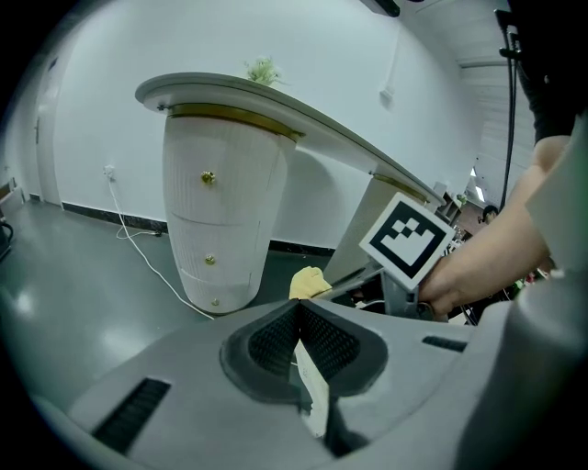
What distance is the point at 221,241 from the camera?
33.6 centimetres

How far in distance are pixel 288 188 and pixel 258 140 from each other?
59.8 cm

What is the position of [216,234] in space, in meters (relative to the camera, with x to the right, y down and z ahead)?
(-0.201, 0.006, 0.318)

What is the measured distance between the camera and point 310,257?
1.115 m

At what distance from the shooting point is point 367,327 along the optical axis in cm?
5.6

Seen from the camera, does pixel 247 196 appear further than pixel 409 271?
Yes

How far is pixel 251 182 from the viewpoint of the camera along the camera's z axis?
0.955 ft

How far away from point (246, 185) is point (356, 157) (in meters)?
0.339

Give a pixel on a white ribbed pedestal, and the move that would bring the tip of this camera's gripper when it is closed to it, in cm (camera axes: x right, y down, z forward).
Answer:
(220,211), offset (-17.9, -10.0, 17.9)

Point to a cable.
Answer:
(144, 257)

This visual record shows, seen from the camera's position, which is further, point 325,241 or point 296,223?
point 325,241

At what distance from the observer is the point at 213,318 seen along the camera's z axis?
50.3 cm

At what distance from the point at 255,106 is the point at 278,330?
294 mm

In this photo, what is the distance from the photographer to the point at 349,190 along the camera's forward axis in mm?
912

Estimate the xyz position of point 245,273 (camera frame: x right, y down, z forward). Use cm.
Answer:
(-17.9, 14.5, 46.2)

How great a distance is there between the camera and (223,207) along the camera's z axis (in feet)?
0.939

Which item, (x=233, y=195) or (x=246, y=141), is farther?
(x=233, y=195)

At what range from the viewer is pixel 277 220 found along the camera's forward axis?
0.939 meters

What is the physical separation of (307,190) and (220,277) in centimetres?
69.5
